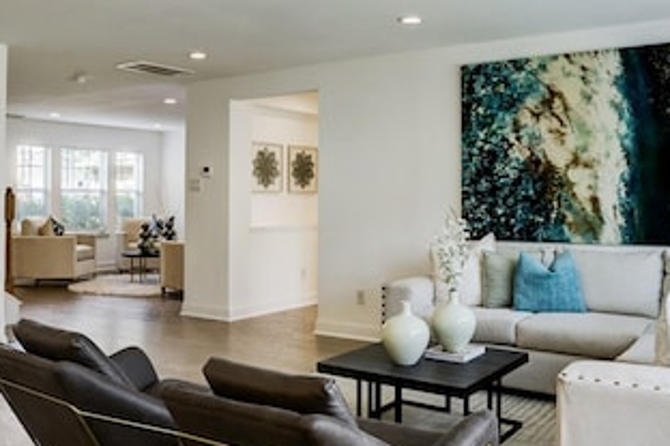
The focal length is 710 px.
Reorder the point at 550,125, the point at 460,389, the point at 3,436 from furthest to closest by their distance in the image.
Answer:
the point at 550,125
the point at 3,436
the point at 460,389

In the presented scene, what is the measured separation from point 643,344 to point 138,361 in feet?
8.84

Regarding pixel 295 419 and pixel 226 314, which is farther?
pixel 226 314

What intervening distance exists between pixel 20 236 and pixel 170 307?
350 cm

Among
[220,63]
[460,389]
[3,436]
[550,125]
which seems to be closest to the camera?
[460,389]

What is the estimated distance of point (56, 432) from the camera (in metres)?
2.51

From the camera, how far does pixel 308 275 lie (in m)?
8.68

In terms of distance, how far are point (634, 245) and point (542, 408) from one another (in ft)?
4.93

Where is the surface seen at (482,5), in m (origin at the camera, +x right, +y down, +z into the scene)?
(0.97, -1.43, 4.57)

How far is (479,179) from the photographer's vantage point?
5.70 meters

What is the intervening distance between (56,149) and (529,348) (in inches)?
389

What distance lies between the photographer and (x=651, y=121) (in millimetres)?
4940

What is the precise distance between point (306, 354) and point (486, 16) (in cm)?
299

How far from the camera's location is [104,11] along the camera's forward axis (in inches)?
187

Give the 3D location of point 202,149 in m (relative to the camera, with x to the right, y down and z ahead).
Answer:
(-1.41, -0.80, 7.56)

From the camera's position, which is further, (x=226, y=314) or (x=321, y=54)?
(x=226, y=314)

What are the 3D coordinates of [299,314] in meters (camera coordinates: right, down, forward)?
(-0.38, 1.00, 7.84)

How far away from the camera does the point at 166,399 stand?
1935mm

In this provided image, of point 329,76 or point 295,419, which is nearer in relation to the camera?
point 295,419

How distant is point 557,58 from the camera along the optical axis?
532 cm

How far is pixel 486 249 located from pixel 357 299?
1573 millimetres

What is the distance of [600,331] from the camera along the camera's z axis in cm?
427

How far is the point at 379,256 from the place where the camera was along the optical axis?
6336 mm
